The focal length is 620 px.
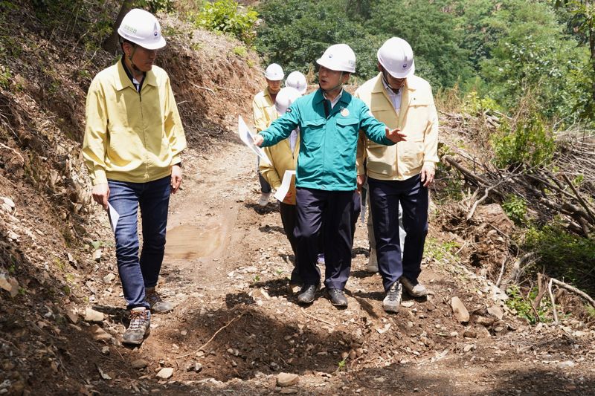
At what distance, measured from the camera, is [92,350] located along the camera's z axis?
4.06 m

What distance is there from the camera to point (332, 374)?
14.5 ft

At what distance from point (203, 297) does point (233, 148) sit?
7.75 metres

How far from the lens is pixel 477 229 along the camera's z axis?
330 inches

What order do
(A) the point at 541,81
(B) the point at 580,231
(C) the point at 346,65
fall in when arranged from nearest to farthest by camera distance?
(C) the point at 346,65
(B) the point at 580,231
(A) the point at 541,81

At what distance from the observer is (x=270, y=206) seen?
8.77 m

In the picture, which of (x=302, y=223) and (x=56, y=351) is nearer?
(x=56, y=351)

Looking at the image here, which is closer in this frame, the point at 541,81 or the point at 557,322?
the point at 557,322

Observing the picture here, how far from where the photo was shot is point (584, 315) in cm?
660

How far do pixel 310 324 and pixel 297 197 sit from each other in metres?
1.02

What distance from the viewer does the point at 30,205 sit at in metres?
5.70

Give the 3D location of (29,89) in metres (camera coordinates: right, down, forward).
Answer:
(-3.07, -1.24, 7.13)

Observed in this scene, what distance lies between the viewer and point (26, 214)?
5.51 metres

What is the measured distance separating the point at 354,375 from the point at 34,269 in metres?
2.52

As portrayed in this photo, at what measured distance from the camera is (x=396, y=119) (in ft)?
16.8

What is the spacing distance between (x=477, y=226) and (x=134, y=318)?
5381 mm

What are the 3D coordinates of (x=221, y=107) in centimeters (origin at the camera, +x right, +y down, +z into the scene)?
(-184, -219, 1508)

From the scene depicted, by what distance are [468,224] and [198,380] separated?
5323 mm

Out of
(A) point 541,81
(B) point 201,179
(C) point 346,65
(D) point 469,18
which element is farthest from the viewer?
(D) point 469,18

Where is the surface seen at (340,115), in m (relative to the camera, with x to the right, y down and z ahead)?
(0.33, -0.64, 4.84)

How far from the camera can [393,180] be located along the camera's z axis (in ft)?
16.7

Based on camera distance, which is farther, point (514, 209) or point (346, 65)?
point (514, 209)

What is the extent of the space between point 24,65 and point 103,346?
4561 mm
